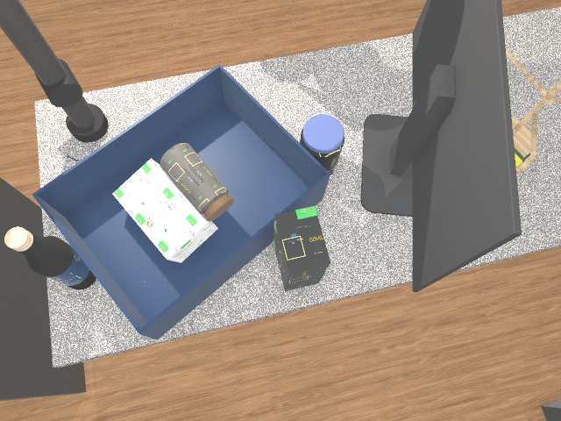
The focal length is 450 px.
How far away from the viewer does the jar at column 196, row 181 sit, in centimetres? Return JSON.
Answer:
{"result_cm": 75.6}
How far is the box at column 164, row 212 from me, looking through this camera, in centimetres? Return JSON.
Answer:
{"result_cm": 79.1}
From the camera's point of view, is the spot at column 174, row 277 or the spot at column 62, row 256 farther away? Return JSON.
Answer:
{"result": "spot at column 174, row 277"}
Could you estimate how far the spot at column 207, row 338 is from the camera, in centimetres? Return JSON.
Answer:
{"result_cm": 153.8}
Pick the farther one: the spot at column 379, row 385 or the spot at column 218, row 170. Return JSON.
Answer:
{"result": "spot at column 379, row 385"}
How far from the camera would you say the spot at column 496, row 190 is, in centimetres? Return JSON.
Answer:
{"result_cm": 49.7}
